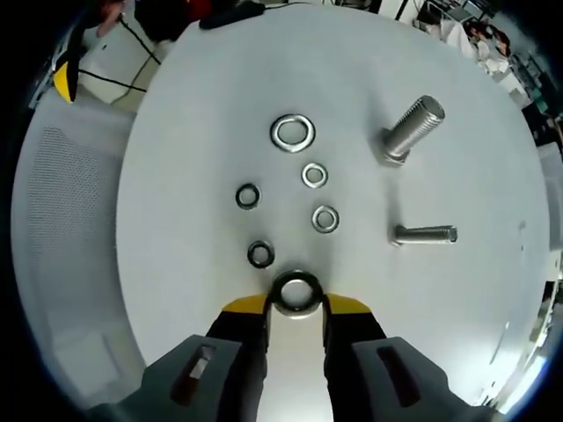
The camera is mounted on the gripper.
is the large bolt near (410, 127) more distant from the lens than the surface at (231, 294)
no
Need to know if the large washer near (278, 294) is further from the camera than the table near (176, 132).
no
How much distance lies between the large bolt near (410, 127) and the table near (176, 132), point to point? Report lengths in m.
about 0.194 metres
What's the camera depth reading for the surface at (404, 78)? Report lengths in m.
about 0.147 metres
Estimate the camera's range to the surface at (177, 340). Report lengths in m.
about 0.123 metres
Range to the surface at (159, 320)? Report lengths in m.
about 0.125 metres
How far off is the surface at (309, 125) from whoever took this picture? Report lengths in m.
about 0.139 metres
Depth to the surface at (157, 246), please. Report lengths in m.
about 0.132 metres
